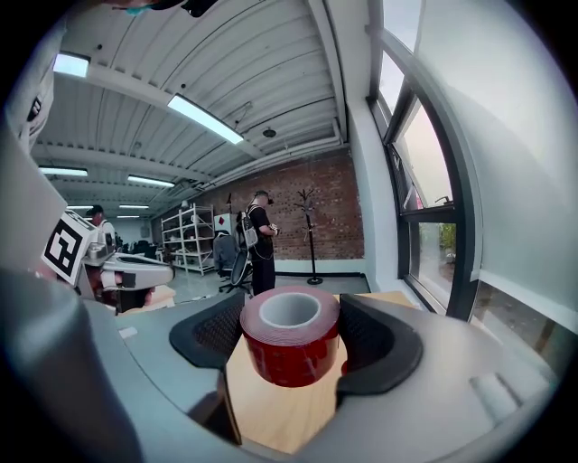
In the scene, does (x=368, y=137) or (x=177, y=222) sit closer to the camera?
(x=368, y=137)

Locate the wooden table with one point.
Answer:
[271,415]

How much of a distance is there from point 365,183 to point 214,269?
4.384 meters

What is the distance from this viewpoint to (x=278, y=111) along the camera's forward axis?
5.861 ft

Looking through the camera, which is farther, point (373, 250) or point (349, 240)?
point (349, 240)

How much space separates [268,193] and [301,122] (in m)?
1.663

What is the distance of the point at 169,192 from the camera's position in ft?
12.197

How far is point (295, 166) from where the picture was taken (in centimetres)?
284.3

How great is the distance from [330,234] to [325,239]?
144 millimetres

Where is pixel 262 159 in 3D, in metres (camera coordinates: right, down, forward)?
(-0.566, -1.475, 2.654)

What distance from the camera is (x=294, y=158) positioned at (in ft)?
9.181

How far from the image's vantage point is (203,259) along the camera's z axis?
385.7 cm

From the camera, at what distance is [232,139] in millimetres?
1838

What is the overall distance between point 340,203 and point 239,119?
2.347 meters

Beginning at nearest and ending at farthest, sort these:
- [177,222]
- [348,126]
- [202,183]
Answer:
[348,126] → [202,183] → [177,222]

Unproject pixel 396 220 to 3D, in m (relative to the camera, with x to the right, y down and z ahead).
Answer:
(1.144, -0.102, 1.229)

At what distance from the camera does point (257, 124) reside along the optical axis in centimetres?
203.0

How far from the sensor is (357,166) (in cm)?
198.2
